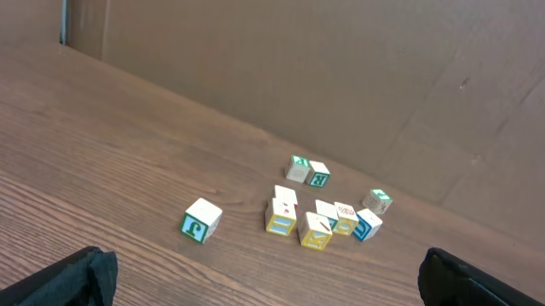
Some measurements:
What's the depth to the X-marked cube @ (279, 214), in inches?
~14.2 in
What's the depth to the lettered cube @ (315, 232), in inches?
~14.3 in
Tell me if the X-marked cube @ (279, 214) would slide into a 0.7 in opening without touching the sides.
No
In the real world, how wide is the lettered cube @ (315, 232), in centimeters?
~4.2 cm
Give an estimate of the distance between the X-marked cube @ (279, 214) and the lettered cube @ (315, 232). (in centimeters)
~4.8 cm
